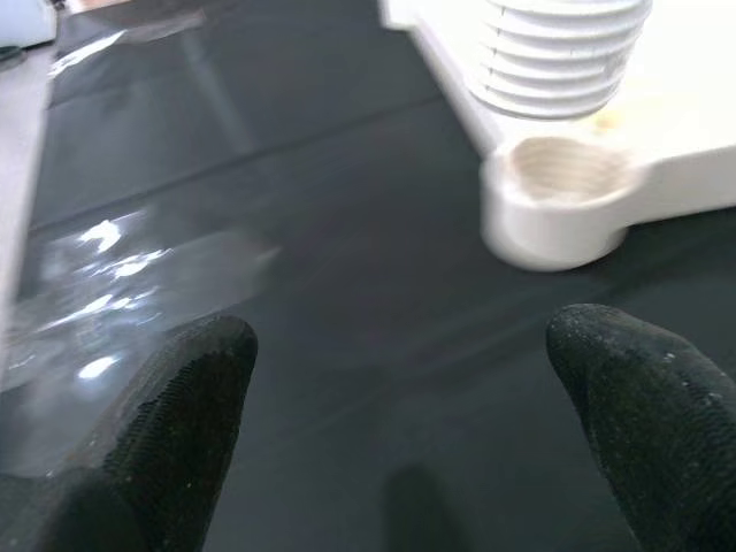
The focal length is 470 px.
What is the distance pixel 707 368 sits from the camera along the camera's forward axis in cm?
6.6

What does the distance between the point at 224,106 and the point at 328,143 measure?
132mm

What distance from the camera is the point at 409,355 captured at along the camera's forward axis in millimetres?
208

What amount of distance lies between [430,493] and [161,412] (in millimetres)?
128

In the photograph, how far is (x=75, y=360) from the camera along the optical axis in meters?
0.24

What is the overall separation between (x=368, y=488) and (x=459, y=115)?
264 mm

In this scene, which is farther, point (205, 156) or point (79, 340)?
point (205, 156)

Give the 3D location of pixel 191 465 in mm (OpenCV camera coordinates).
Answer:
(-27, 29, 70)

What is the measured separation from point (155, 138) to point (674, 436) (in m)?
0.42

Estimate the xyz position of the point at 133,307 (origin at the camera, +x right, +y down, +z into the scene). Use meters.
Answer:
(-0.131, 0.019, 0.258)

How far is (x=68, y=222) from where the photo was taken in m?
0.33

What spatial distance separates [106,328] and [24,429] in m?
0.06

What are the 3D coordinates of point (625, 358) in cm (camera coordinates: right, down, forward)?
(4.2, 1.4, 7.7)

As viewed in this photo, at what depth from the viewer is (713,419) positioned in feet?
0.20

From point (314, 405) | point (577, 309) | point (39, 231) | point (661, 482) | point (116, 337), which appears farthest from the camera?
point (39, 231)

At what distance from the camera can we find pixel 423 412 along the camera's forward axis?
0.623 feet

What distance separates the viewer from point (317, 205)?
29.6 centimetres

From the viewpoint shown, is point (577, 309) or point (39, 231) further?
point (39, 231)

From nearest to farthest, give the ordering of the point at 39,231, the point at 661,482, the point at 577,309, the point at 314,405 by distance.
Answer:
1. the point at 661,482
2. the point at 577,309
3. the point at 314,405
4. the point at 39,231

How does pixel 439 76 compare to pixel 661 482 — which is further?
pixel 439 76

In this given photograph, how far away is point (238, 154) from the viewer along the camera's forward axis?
14.03 inches

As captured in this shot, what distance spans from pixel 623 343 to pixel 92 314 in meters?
0.27

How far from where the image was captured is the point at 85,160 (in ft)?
1.27
